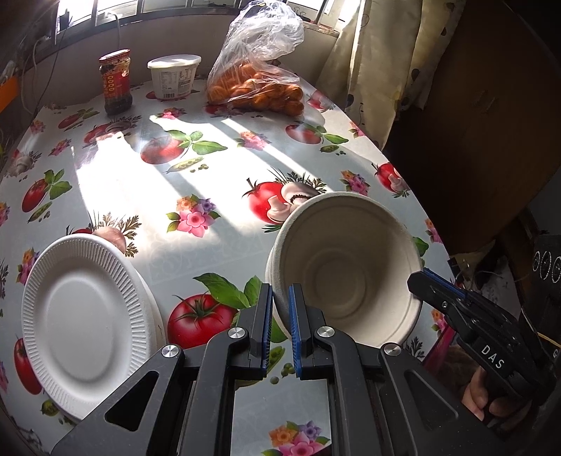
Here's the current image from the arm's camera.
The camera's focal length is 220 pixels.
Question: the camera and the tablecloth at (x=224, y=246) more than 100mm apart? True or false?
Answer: true

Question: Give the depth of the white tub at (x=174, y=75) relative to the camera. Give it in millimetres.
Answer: 304mm

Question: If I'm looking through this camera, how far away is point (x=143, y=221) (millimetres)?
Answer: 201mm

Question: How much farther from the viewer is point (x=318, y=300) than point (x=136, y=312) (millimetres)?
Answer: 42mm

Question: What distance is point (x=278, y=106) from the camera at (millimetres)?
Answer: 379mm

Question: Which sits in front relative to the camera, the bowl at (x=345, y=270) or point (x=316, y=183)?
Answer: the bowl at (x=345, y=270)

